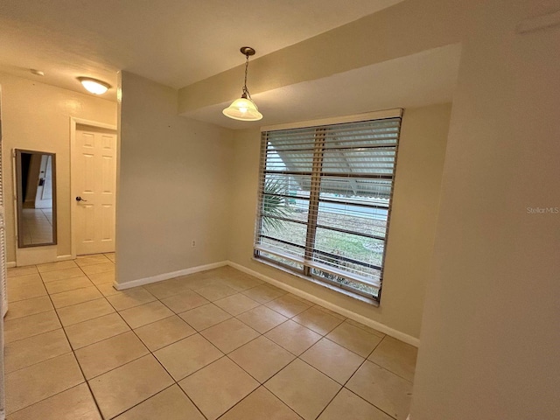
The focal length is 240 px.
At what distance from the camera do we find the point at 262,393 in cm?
163

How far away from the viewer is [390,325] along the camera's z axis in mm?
2447

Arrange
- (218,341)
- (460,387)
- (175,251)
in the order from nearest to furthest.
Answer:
1. (460,387)
2. (218,341)
3. (175,251)

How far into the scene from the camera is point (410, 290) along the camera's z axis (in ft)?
7.63

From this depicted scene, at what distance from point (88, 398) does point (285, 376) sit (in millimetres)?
1264

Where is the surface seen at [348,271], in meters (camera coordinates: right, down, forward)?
(0.78, 0.70, 2.74)

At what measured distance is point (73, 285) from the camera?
2.96 metres

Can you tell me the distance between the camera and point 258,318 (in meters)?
2.54

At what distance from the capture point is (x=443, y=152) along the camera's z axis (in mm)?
2113

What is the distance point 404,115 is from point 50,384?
3.44 m

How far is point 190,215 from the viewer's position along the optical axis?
357cm

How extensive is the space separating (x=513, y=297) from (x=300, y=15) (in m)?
2.03

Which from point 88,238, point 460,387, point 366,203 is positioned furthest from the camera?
point 88,238

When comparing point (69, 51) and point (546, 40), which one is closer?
point (546, 40)

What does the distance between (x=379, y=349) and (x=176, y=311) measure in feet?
6.76

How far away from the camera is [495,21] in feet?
3.78

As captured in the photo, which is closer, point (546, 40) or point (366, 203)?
point (546, 40)

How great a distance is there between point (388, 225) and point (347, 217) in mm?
449

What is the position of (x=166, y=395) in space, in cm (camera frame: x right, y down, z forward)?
(-73, 120, 156)

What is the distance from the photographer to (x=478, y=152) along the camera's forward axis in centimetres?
120

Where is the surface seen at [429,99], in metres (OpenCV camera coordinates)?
(1.26, -0.93, 2.03)

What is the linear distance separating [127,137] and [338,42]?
8.16 ft

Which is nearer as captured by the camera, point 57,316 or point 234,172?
point 57,316
